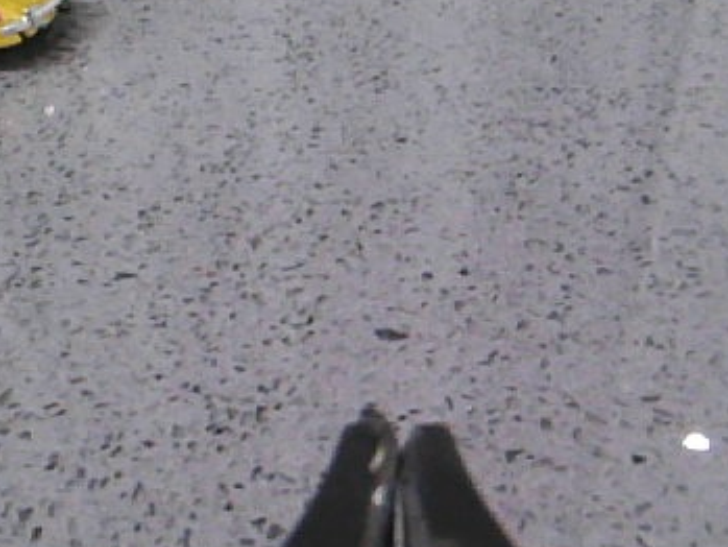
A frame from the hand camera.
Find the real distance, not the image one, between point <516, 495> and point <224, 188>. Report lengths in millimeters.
100 mm
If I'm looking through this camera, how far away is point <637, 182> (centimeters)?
22.9 cm
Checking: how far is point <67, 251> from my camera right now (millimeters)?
211 mm
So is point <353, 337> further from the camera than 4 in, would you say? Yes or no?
yes
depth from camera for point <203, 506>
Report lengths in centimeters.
16.3 cm
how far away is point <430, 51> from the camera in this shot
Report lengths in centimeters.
27.6 cm
